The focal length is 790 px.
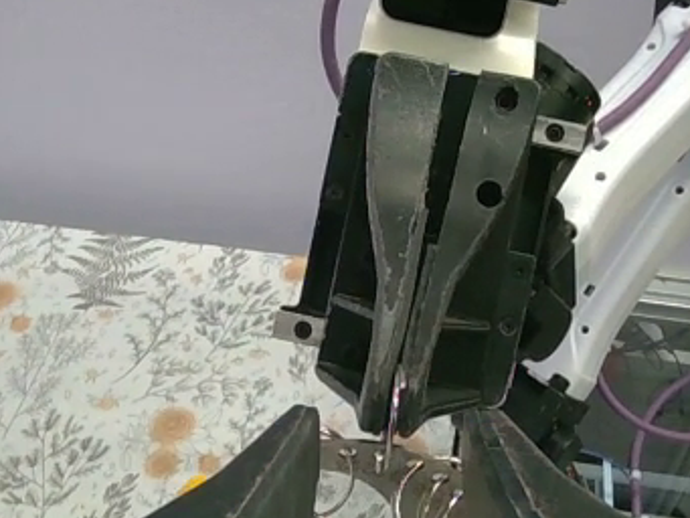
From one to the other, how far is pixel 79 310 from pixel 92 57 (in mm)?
253

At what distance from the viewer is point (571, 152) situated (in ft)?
0.829

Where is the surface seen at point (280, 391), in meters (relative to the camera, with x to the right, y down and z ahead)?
(-0.058, 0.121, 0.713)

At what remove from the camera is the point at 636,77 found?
434mm

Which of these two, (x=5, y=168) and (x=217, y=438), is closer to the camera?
(x=217, y=438)

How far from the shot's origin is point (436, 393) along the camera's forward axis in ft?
0.750

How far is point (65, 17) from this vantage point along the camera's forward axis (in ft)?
2.631

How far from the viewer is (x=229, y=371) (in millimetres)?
732

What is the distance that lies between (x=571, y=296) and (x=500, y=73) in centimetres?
20.2

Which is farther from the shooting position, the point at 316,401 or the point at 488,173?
the point at 316,401

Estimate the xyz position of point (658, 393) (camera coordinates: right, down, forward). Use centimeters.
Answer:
(29.2, 12.5, 70.6)

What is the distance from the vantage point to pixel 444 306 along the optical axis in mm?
192

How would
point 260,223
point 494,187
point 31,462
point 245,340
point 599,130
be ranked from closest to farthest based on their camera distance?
1. point 494,187
2. point 599,130
3. point 31,462
4. point 245,340
5. point 260,223

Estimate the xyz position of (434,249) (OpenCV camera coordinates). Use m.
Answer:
(0.023, -0.002, 0.205)

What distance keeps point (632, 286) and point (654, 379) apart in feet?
0.833

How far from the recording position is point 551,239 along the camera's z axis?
377 millimetres

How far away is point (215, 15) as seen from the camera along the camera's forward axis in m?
0.767

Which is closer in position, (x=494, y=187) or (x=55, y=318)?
(x=494, y=187)

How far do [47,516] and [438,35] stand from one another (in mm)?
519

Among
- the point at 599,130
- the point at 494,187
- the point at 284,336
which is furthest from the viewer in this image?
the point at 599,130

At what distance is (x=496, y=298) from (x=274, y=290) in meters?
0.588

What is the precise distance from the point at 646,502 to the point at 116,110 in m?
0.645

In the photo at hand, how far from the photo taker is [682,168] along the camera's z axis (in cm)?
49.9
